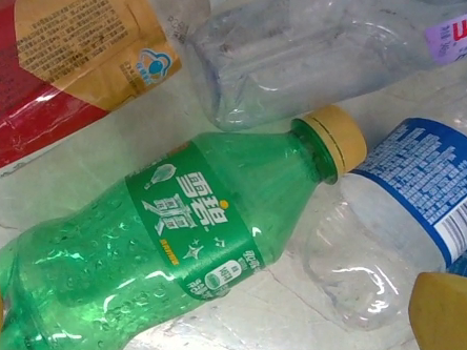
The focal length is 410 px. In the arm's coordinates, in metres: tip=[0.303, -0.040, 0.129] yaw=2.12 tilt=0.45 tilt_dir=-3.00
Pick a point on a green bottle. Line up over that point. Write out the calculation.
Green bottle: at (155, 254)
Going straight down, the gripper lands at: (175, 234)
Offset right in the picture ≈ -0.007 m
Offset up in the picture ≈ -0.007 m
Picture right, in the arm's axes = (cos(yaw), sin(yaw)) = (cos(2.12), sin(2.12)) = (-0.522, 0.853)
Picture up, in the arm's axes = (-sin(yaw), cos(yaw)) = (-0.853, -0.522)
Move = offset right * picture right + offset up * picture up = -0.007 * (-0.522, 0.853) + (-0.007) * (-0.853, -0.522) = (0.010, -0.002) m
New position = tip + move = (0.303, -0.040) + (0.010, -0.002) = (0.313, -0.042) m
Length of the move = sqrt(0.010^2 + (-0.002)^2) = 0.010 m
Lined up already (within 0.02 m)? 0.010 < 0.02, so yes
